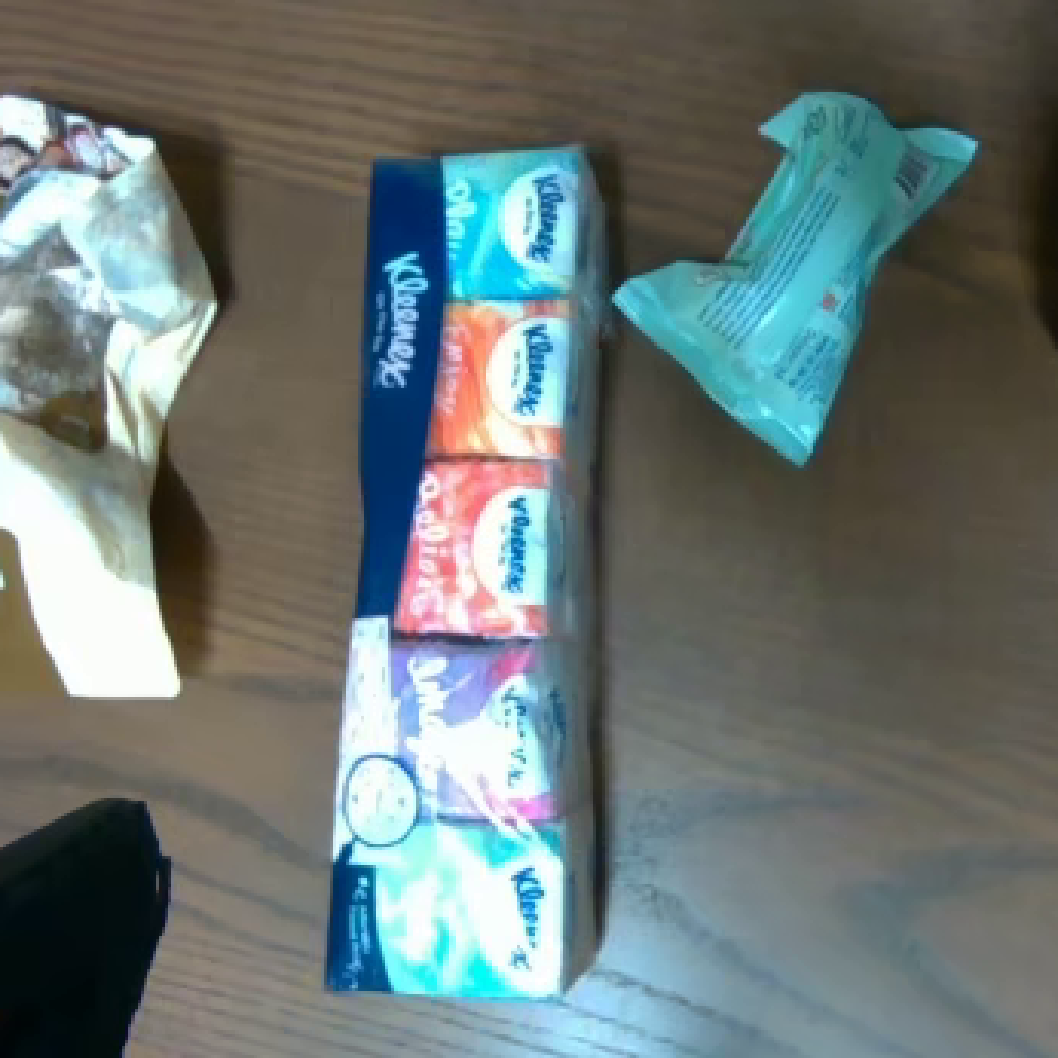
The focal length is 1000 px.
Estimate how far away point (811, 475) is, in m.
0.357
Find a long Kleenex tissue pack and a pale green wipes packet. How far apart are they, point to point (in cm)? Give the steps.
Long Kleenex tissue pack: at (460, 915), depth ~ 29.1 cm
Pale green wipes packet: at (753, 313), depth ~ 33.1 cm
Gap in the image plane ~ 20.6 cm
Depth gap = 33.1 - 29.1 = 4.0 cm
Straight-line distance = sqrt(gap in the image plane**2 + depth gap**2) = sqrt(20.6**2 + 4.0**2) = 21.0 cm
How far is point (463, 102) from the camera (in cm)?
39.3
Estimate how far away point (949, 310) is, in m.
0.362
